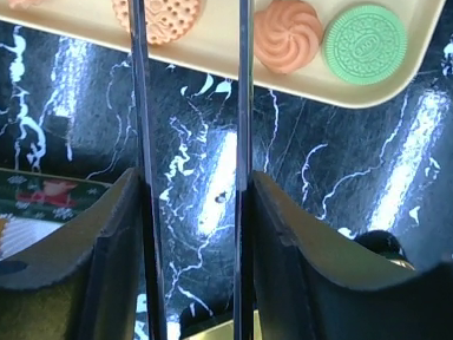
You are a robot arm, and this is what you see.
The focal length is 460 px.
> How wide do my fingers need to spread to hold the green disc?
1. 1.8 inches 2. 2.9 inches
1
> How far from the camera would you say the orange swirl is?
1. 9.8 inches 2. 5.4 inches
1
